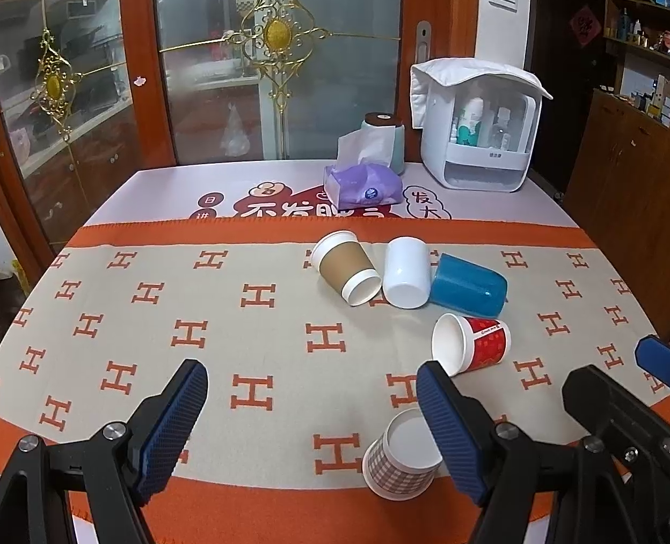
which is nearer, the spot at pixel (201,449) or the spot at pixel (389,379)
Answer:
the spot at pixel (201,449)
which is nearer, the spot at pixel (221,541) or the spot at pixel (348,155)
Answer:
the spot at pixel (221,541)
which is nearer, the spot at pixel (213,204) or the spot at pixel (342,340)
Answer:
the spot at pixel (342,340)
